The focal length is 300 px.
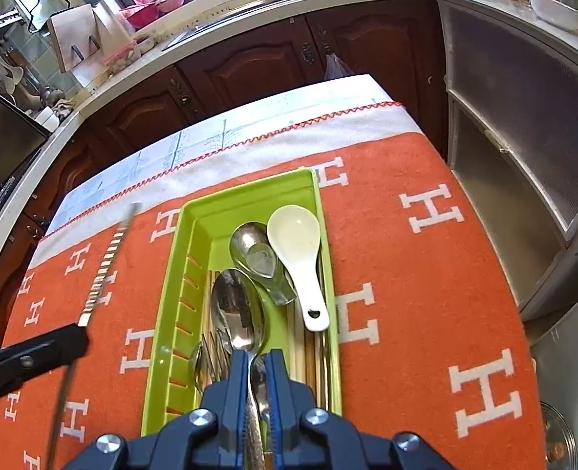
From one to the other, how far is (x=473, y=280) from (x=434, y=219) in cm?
6.0

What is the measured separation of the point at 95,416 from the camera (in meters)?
0.192

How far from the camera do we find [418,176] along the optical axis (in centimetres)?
25.6

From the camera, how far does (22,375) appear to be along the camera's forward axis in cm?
7.4

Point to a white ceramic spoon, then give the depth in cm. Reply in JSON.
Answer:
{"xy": [299, 252], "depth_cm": 21.6}

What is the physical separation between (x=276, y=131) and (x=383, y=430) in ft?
1.119

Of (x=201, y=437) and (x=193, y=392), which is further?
(x=193, y=392)

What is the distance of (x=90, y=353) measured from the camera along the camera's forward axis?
0.780 ft

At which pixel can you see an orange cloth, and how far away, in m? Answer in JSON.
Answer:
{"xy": [426, 286], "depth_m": 0.191}

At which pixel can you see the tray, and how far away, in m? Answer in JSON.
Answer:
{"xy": [177, 296], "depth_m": 0.204}

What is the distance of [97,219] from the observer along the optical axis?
395 millimetres

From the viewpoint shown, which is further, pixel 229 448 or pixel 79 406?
pixel 79 406

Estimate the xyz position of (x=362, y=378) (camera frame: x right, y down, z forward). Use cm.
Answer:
(4.8, 8.6, 16.5)

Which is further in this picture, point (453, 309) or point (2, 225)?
point (2, 225)

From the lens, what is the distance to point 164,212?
1.098ft

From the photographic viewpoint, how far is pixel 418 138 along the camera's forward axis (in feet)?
0.953

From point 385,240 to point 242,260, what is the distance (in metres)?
0.113

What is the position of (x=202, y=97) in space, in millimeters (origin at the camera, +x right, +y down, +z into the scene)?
(-234, -404, 772)

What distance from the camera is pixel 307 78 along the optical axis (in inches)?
30.17

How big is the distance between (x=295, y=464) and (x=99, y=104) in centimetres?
98.3
